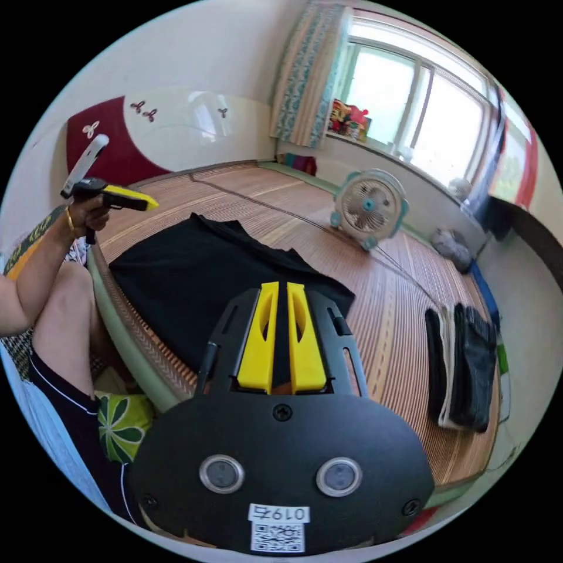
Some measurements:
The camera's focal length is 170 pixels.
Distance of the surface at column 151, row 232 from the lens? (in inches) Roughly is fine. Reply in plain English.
In camera coordinates, the surface at column 151, row 232 has a depth of 28 inches.
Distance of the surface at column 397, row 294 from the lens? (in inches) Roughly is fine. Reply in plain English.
In camera coordinates, the surface at column 397, row 294 has a depth of 30 inches.
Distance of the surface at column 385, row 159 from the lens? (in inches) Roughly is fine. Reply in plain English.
In camera coordinates, the surface at column 385, row 159 has a depth of 63 inches.
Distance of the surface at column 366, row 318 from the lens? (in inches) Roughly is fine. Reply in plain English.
In camera coordinates, the surface at column 366, row 318 has a depth of 24 inches.
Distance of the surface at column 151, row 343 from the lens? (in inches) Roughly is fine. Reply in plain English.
In camera coordinates, the surface at column 151, row 343 has a depth of 16 inches.
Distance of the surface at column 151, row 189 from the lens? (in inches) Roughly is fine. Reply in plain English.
In camera coordinates, the surface at column 151, row 189 has a depth of 43 inches.
